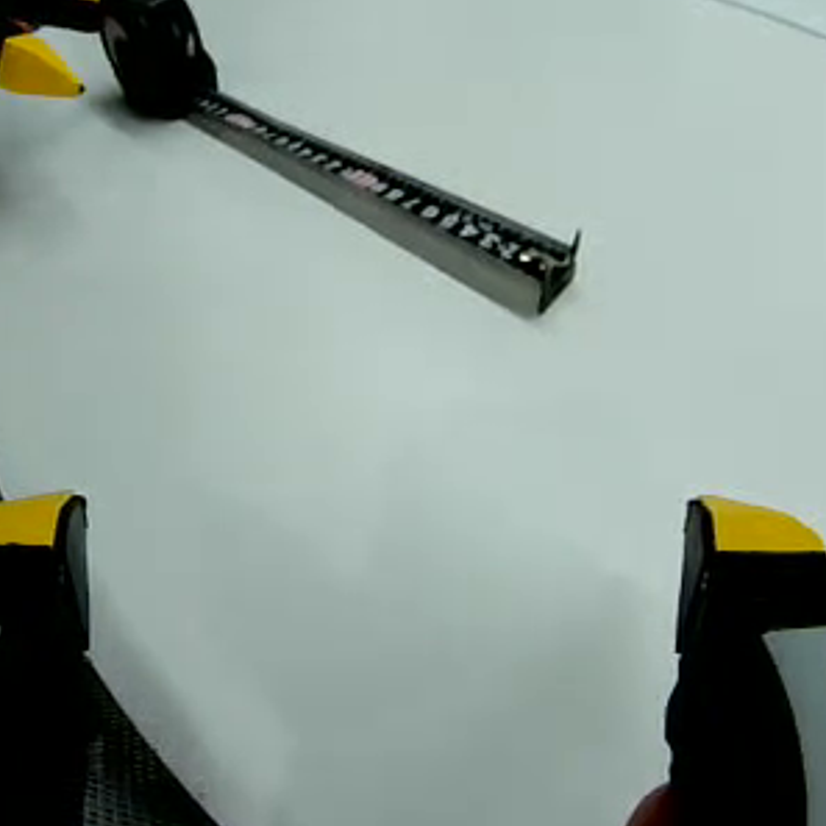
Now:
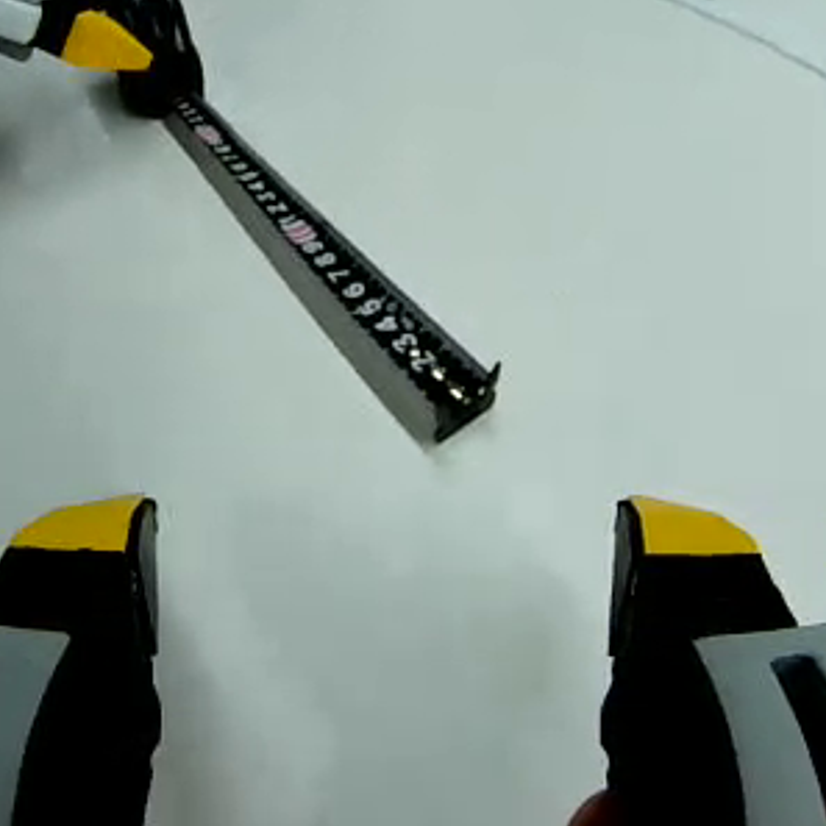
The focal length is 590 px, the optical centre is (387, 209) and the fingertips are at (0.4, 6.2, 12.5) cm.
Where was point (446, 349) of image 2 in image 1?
[526, 238]
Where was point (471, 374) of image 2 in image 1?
[554, 251]
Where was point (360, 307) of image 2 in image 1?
[440, 223]
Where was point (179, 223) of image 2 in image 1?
[232, 201]
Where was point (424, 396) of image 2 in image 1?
[523, 275]
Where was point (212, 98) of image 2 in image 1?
[230, 92]
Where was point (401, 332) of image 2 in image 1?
[484, 234]
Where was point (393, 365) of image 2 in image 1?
[487, 259]
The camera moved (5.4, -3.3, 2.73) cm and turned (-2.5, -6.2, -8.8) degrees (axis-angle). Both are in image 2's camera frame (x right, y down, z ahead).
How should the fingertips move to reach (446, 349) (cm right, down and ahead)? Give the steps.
Match in image 1: (526, 238)
Lens distortion: small
With the camera's turn undone = (526, 238) rotated by (2.5, 6.2, 8.8) degrees = (590, 239)
Shift in x = 590 - 446 = 144 px
Pixels from centre = 590 - 387 = 203 px
Depth = (focal length × move right - pixels from centre × move ahead) / shift = (590 × 5.4 - 203 × 2.73) / 144 = (3186 - 554.19) / 144 = 2631.81 / 144 = 18.3 cm
Right of the camera = (x - centre x) × depth / focal length = (446 - 387) × 18.3 / 590 = 1.8 cm
Down from the camera = (y - centre y) × depth / focal length = (349 - 209) × 18.3 / 590 = 4.3 cm
Offset = (right, down, depth) - fingertips = (1.8, 4.3, 18.3) - (0.4, 6.2, 12.5) = (1.4, -1.9, 5.8) cm
Between the fingers? no
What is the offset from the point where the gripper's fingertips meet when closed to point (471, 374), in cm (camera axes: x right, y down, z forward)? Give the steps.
Match in image 1: (554, 251)
Lens distortion: small
With the camera's turn undone = (554, 251) rotated by (2.5, 6.2, 8.8) degrees = (618, 257)
Shift in x = 618 - 471 = 147 px
Pixels from centre = 618 - 387 = 231 px
Depth = (focal length × move right - pixels from centre × move ahead) / shift = (590 × 5.4 - 231 × 2.73) / 147 = (3186 - 630.63) / 147 = 2555.37 / 147 = 17.4 cm
Right of the camera ≈ 2.6 cm
Down from the camera ≈ 5.1 cm
Offset = (right, down, depth) - fingertips = (2.6, 5.1, 17.4) - (0.4, 6.2, 12.5) = (2.2, -1.1, 4.9) cm
Between the fingers? no
